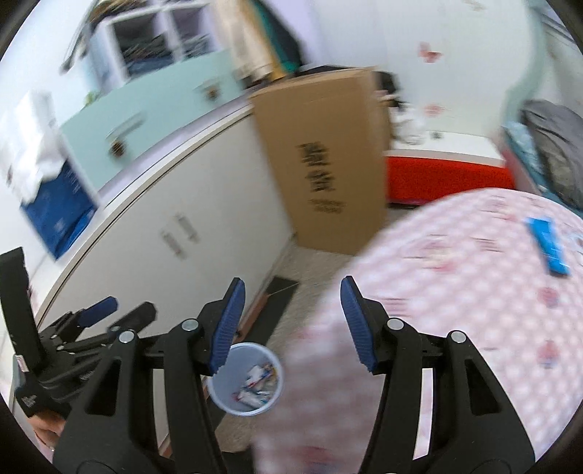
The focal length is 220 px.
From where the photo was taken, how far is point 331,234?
1.06m

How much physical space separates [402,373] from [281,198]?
1.05 m

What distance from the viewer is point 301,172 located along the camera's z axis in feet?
2.89

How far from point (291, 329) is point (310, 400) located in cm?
81.3

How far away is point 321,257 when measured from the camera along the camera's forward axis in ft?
3.76

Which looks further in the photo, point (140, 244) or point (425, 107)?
point (425, 107)

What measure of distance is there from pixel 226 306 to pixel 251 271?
0.89m

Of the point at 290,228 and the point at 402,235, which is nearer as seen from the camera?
the point at 402,235

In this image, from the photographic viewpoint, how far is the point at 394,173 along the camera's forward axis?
1060 mm

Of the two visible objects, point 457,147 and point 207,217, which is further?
point 457,147

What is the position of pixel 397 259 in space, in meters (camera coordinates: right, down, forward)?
(0.108, 0.036, 0.214)

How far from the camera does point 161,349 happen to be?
0.06m

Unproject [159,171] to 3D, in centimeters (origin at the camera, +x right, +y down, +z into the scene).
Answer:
(-37.0, -14.7, 52.9)

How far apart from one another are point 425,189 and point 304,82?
822mm

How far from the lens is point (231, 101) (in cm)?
82.0

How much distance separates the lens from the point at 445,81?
2.747 feet

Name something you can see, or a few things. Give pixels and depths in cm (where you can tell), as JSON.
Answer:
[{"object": "flat blue packet", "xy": [546, 244]}, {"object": "bin", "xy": [247, 383], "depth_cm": 68.7}, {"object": "pink bedcover", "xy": [455, 291], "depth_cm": 16.4}]

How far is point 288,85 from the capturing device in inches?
25.63
